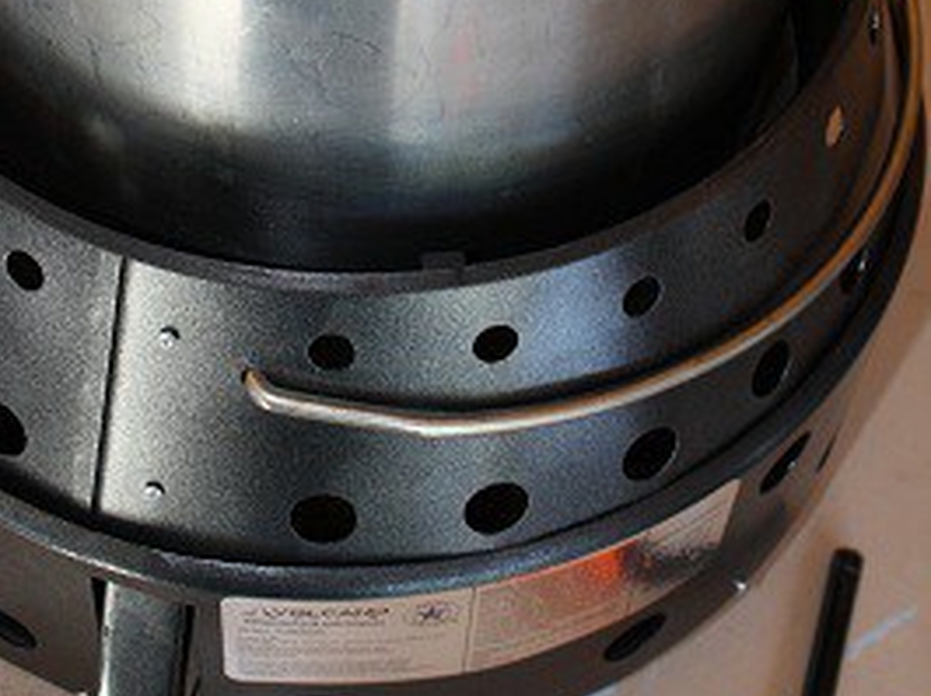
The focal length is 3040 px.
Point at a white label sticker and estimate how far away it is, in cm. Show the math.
Pixel: (470, 613)
Opposite edges: (225, 669), (715, 554)
Size in the image = √((715 − 225)² + (669 − 554)²) = 503 px
Real size ≈ 15.6 cm
Distance = focal length × real size / size in the image = 3040 × 15.6 / 503 = 94.3 cm
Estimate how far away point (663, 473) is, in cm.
94.3
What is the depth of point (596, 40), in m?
0.870
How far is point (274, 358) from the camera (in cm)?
88.1
